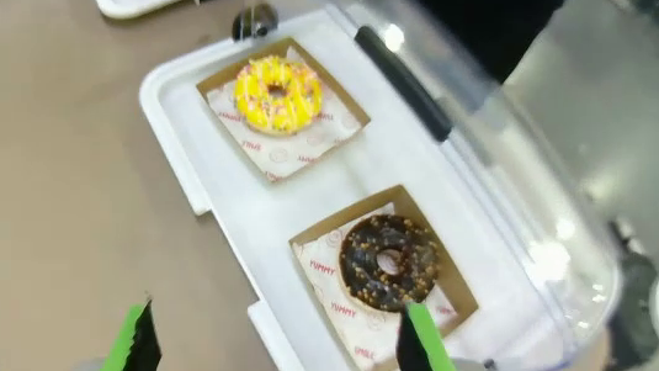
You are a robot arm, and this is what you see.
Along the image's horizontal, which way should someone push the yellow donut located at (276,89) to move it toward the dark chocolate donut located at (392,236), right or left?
Right.
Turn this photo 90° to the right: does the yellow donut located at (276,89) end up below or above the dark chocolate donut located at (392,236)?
Above.
